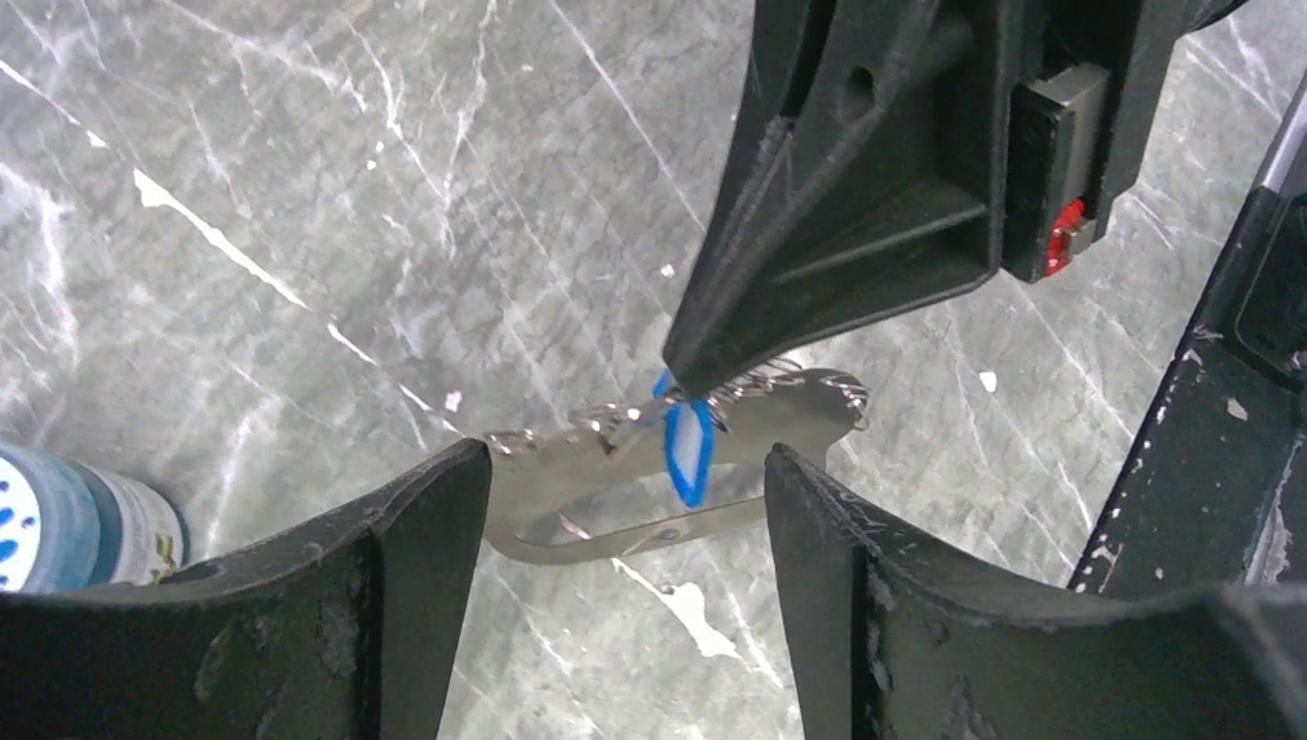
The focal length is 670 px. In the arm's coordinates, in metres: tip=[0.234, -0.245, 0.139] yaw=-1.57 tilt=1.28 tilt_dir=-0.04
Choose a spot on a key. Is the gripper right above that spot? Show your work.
Key: at (689, 440)
Spot straight below the gripper: (595, 536)
Error right in the image ≈ 0.020 m
Error up in the image ≈ 0.012 m
Image right, in the arm's axes = (cos(yaw), sin(yaw)) = (cos(-1.57), sin(-1.57)) = (0.001, -1.000)
Image up, in the arm's axes = (-sin(yaw), cos(yaw)) = (1.000, 0.001)
Move = error right × image right + error up × image up = 0.020 × (0.001, -1.000) + 0.012 × (1.000, 0.001) = (0.012, -0.020) m
New position = tip + move = (0.234, -0.245) + (0.012, -0.020) = (0.246, -0.265) m
Distance to move = √(0.012² + (-0.020)²) = 0.023 m
Lined up (within 0.02 m)? 0.023 ≥ 0.02, so no
